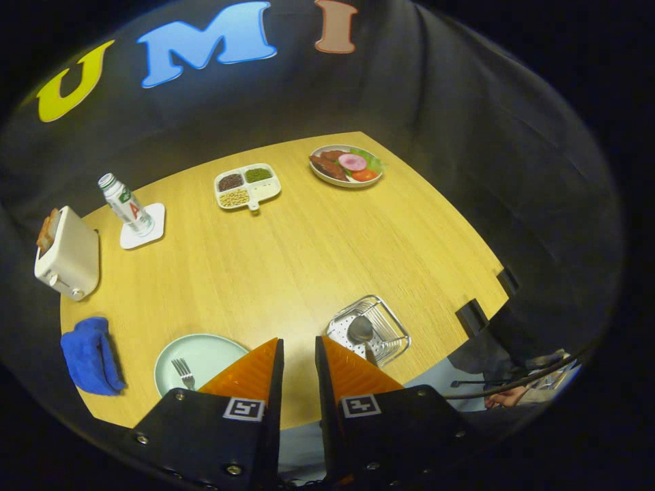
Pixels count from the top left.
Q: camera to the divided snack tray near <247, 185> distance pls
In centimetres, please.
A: It's roughly 51 centimetres from the lens.
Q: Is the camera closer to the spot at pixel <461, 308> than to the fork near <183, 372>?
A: no
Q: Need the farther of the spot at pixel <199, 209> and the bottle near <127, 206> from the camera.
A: the spot at pixel <199, 209>
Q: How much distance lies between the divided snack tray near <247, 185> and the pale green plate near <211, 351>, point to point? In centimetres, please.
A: It's about 43 centimetres.
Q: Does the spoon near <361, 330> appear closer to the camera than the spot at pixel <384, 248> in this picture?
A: yes
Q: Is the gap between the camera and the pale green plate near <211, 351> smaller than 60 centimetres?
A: yes
